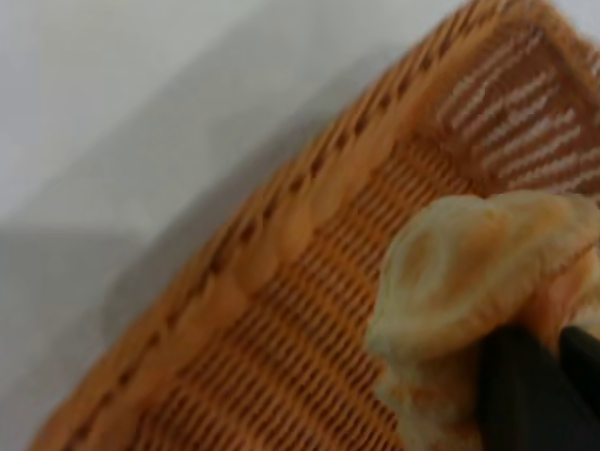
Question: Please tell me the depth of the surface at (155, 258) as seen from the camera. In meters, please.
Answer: It's roughly 0.292 m from the lens.

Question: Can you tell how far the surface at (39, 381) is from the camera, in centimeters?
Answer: Its depth is about 26.9 cm.

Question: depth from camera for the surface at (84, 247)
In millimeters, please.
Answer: About 280 mm.

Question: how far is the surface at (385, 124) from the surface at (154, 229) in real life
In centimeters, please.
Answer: My estimate is 12.1 cm.

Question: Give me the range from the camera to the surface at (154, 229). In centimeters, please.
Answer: Roughly 29.4 cm from the viewpoint.

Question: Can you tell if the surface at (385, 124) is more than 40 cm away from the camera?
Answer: No

